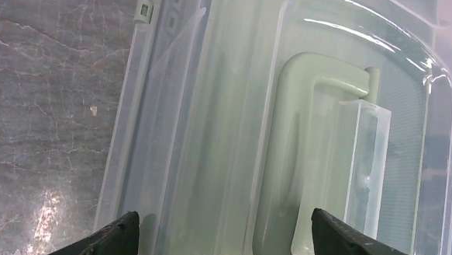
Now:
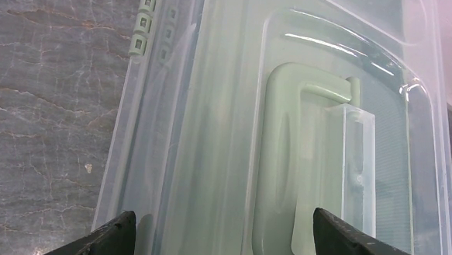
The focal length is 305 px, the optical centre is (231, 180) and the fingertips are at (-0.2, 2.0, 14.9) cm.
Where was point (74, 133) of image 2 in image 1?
[78, 73]
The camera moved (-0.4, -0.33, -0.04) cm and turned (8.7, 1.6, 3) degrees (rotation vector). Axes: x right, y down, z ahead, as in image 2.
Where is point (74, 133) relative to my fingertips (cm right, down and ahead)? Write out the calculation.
Match in image 1: (78, 73)
Lens distortion: small
With the camera's turn undone = (78, 73) rotated by (-8.7, -1.6, -3) degrees = (69, 130)
Disparity in x = 69 - 74 = -5 px, too small to triangulate
Depth ≈ 29.3 cm
Right of the camera ≈ -15.3 cm
Down from the camera ≈ -4.6 cm
From the fingertips = (right, down, depth) - fingertips = (-15.3, -4.6, 29.3) - (-0.2, 2.0, 14.9) = (-15.1, -6.6, 14.4) cm
Between the fingers? no
